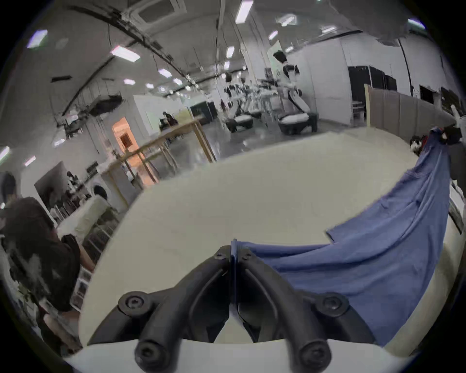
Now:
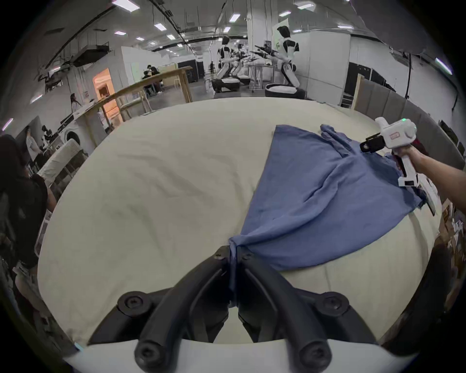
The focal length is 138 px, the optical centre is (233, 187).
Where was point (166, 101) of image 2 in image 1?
[187, 146]
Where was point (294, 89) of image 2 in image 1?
[305, 115]
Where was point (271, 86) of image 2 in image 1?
[283, 118]
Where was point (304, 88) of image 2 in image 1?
[315, 111]
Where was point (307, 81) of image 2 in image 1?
[315, 102]
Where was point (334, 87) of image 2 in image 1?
[342, 101]
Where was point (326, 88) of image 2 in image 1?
[335, 104]
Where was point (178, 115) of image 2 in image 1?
[200, 186]
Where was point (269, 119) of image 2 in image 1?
[293, 186]
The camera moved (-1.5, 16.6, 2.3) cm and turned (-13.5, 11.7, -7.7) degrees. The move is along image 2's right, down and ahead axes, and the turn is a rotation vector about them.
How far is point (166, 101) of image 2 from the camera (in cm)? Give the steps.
Same point in image 1: (187, 146)
Lens distortion: too large to triangulate
Depth ≈ 325.1 cm
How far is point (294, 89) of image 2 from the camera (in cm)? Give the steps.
Same point in image 1: (305, 115)
Lens distortion: too large to triangulate
Depth ≈ 184.6 cm
